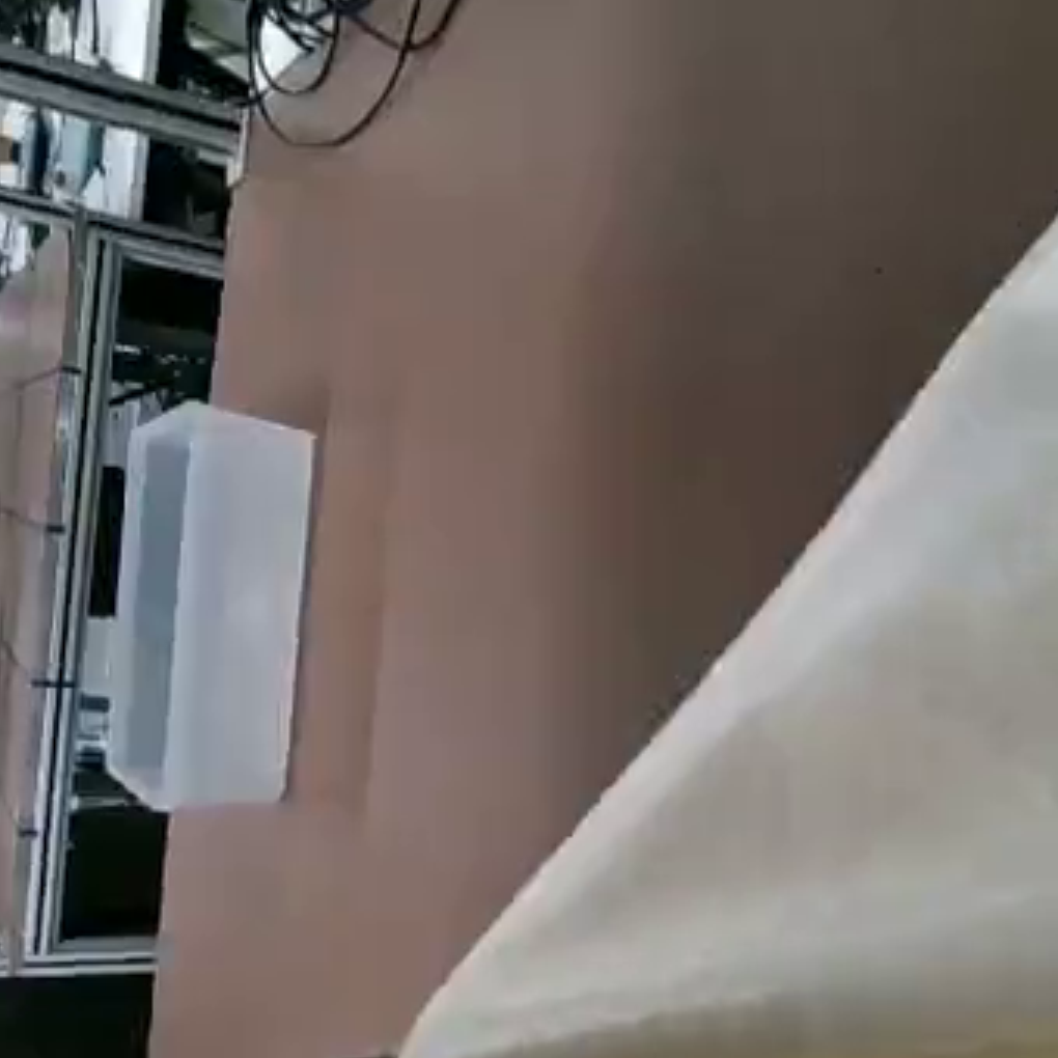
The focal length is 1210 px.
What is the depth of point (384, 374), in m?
0.83
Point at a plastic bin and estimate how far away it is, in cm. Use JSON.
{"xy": [219, 483], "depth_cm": 91.4}
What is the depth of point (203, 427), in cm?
90.3
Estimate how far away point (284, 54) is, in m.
1.07
